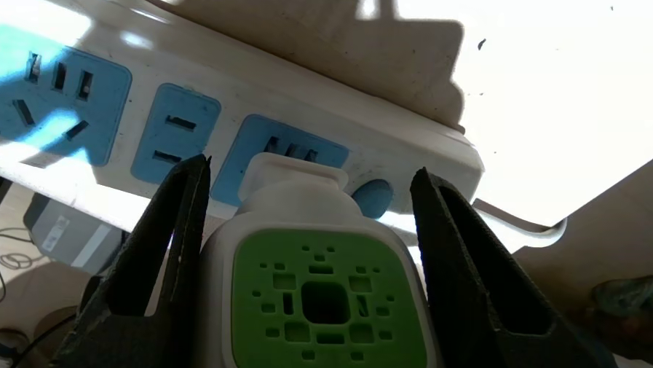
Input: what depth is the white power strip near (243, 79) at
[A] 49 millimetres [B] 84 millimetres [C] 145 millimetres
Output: [C] 145 millimetres
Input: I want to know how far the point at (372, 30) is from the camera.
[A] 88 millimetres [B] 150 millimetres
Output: [B] 150 millimetres
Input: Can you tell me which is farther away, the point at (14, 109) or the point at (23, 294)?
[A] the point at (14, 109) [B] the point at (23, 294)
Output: [B] the point at (23, 294)
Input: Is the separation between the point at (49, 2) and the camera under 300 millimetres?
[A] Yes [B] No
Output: [A] Yes
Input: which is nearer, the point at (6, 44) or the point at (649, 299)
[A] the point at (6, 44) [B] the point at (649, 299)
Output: [A] the point at (6, 44)
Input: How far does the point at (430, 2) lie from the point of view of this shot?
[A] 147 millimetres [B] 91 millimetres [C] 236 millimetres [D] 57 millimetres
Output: [A] 147 millimetres
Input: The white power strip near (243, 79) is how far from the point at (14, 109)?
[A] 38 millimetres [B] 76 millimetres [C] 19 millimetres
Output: [B] 76 millimetres
